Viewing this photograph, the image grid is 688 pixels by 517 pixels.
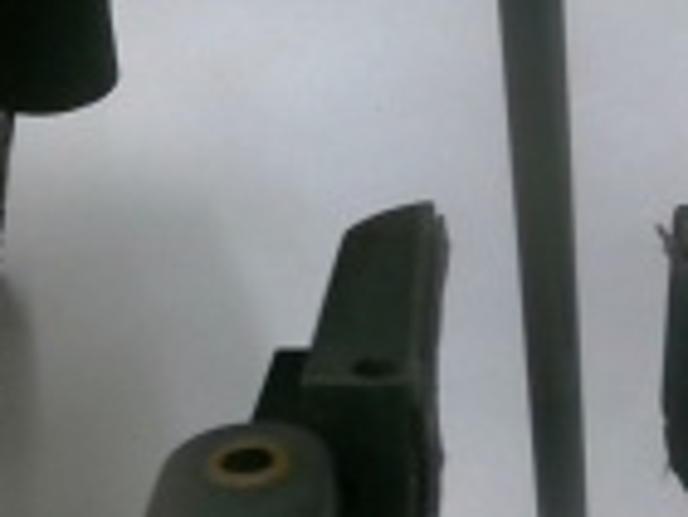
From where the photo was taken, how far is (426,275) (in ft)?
0.299

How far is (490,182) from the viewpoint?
31.6cm

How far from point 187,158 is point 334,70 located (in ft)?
0.215

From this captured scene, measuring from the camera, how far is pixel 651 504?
0.213m

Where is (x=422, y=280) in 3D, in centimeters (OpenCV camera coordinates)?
(0.7, 0.2, 9.0)

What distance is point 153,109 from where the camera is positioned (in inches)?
16.29

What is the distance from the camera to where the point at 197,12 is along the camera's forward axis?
0.479m

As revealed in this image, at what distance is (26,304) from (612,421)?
0.606 ft

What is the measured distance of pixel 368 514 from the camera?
76mm

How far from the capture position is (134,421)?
0.907 feet

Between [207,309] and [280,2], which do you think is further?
[280,2]

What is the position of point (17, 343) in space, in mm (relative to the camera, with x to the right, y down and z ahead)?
(-93, 24, 318)

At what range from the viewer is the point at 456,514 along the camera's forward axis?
226 mm

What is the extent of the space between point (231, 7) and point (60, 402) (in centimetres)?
23.5

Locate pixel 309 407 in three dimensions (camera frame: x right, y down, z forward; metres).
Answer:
(-0.002, 0.010, 0.075)

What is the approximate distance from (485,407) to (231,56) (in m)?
0.232

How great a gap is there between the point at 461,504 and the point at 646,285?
78 millimetres

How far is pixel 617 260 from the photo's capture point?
0.897ft

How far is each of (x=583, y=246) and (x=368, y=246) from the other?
0.661 ft
